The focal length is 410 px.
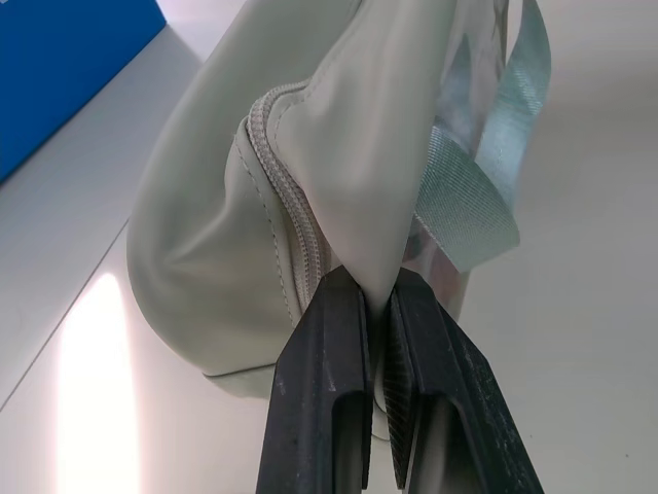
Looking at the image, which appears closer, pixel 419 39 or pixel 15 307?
pixel 419 39

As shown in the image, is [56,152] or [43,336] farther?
[56,152]

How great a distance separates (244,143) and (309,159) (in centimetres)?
1.9

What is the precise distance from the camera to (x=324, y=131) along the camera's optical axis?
3.40 inches

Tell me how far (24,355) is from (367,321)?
291 mm

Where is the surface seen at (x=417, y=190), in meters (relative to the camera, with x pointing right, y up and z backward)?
(0.017, 0.011, -0.080)

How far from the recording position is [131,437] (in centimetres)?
22.1

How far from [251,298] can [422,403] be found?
0.06m

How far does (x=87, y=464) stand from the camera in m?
0.22

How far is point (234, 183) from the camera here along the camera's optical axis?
3.77 inches

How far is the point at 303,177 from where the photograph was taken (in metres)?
0.09

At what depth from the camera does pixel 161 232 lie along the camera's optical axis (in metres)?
0.11

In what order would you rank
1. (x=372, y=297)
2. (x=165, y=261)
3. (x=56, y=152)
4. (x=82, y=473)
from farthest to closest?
(x=56, y=152)
(x=82, y=473)
(x=165, y=261)
(x=372, y=297)

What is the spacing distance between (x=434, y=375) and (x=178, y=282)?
0.07 meters

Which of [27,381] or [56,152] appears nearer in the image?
[27,381]

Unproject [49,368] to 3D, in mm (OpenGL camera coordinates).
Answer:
(-179, -77, -257)

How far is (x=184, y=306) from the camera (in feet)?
0.36

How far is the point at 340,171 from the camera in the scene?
0.264 ft

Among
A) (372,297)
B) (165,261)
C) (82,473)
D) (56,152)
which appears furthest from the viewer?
(56,152)

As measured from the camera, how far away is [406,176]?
0.255 ft

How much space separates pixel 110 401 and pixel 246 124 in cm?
21.3

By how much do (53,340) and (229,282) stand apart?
9.19 inches

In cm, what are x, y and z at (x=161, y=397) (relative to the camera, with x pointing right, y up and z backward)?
(-9.5, -8.5, -22.9)
